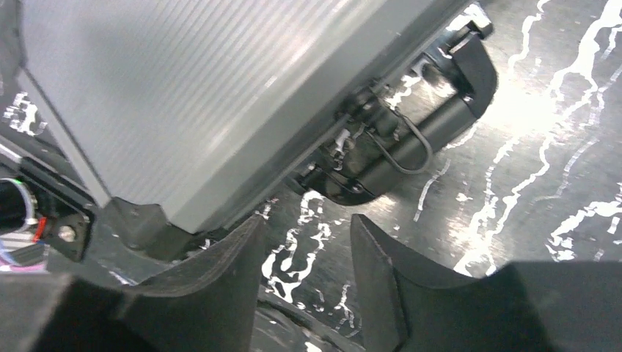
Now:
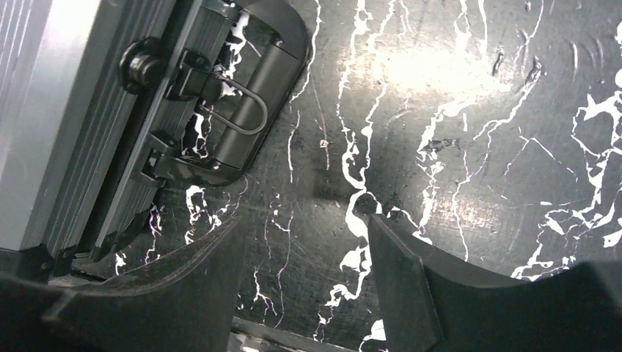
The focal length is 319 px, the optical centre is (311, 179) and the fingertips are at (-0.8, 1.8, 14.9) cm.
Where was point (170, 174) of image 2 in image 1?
[314, 184]
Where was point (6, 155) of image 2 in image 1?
[234, 150]
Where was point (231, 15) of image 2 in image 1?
[441, 65]
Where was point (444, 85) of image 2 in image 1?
[607, 185]
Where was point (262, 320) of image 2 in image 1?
[337, 327]
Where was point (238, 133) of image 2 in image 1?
[392, 168]
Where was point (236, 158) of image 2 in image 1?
[378, 186]
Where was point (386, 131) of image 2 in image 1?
[529, 207]
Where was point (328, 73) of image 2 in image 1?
[492, 135]
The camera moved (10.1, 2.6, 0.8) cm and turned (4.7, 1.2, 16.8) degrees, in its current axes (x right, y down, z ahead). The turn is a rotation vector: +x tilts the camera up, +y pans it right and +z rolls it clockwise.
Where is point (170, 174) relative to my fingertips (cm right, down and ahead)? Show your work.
In image 1: (314, 184)
Lens distortion: small
With the camera's turn undone = (314, 184) rotated by (-4.7, -1.2, -16.8) degrees = (313, 210)
Shift in x = 313 − 170 = 143 px
Pixels from centre = 313 − 311 = 2 px
Depth = (focal length × move right − pixels from centre × move ahead) ÷ shift = (319 × 10.1 − 2 × 0.8) ÷ 143 = (3221.9 − 1.6) ÷ 143 = 3220.3 ÷ 143 = 22.5 cm
Right of the camera = (x − centre x) × depth ÷ focal length = (170 − 311) × 22.5 ÷ 319 = -9.9 cm
Down from the camera = (y − centre y) × depth ÷ focal length = (174 − 179) × 22.5 ÷ 319 = -0.4 cm
From the fingertips = (right, down, depth) − fingertips = (-9.9, -0.4, 22.5) − (-0.8, 1.8, 14.9) = (-9.1, -2.2, 7.6) cm
Is that point where the fingertips would close? no
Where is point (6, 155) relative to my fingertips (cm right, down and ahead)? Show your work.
In image 1: (234, 150)
Lens distortion: small
With the camera's turn undone = (234, 150) rotated by (-4.7, -1.2, -16.8) degrees = (226, 200)
Shift in x = 226 − 6 = 220 px
Pixels from centre = 226 − 311 = -85 px
Depth = (focal length × move right − pixels from centre × move ahead) ÷ shift = (319 × 10.1 − (-85) × 0.8) ÷ 220 = (3221.9 − (-68)) ÷ 220 = 3289.9 ÷ 220 = 15.0 cm
Right of the camera ≈ -14.5 cm
Down from the camera ≈ -1.2 cm
From the fingertips = (right, down, depth) − fingertips = (-14.5, -1.2, 15.0) − (-0.8, 1.8, 14.9) = (-13.7, -3.0, 0.1) cm
Is that point where the fingertips would close? no
